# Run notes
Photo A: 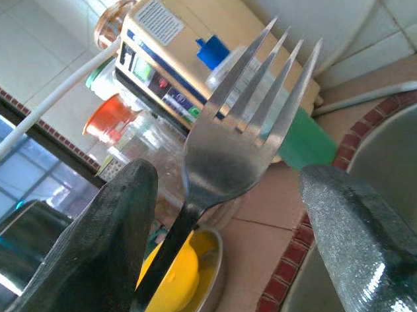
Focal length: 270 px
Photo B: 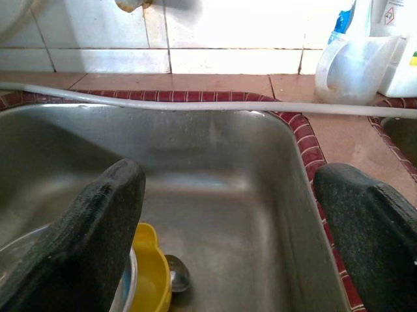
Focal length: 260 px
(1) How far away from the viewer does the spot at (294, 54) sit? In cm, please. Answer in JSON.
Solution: {"estimate_cm": 38.5}
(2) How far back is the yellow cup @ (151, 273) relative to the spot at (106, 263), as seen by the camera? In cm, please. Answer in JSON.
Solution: {"estimate_cm": 19.1}
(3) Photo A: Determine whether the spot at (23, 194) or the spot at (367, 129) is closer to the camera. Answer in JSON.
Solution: {"estimate": "spot at (367, 129)"}
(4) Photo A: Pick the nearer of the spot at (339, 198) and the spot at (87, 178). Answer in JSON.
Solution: {"estimate": "spot at (339, 198)"}
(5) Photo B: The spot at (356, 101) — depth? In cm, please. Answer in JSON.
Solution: {"estimate_cm": 29.9}
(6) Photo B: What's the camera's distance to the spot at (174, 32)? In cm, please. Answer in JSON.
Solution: {"estimate_cm": 37.9}
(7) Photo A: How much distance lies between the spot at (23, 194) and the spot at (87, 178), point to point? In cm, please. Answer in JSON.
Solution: {"estimate_cm": 22.1}
